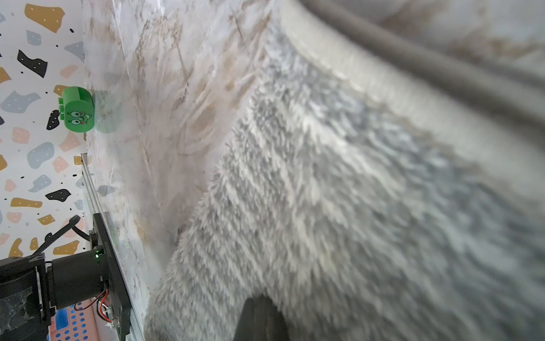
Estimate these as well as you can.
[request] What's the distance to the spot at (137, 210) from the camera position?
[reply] ~229 millimeters
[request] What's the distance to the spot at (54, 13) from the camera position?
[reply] ~415 millimeters
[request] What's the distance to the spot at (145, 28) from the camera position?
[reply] ~179 millimeters
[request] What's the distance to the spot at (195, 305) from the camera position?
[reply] ~125 millimeters
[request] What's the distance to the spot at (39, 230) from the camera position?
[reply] ~529 millimeters
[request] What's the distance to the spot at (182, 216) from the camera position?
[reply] ~153 millimeters
